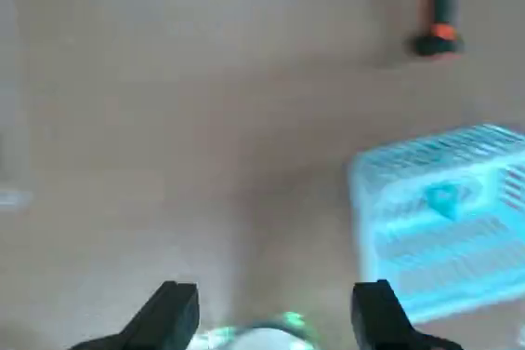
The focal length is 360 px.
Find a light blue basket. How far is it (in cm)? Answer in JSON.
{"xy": [474, 219], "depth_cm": 67.0}
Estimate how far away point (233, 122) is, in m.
0.542
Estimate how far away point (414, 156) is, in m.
0.551
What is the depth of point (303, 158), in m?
0.582
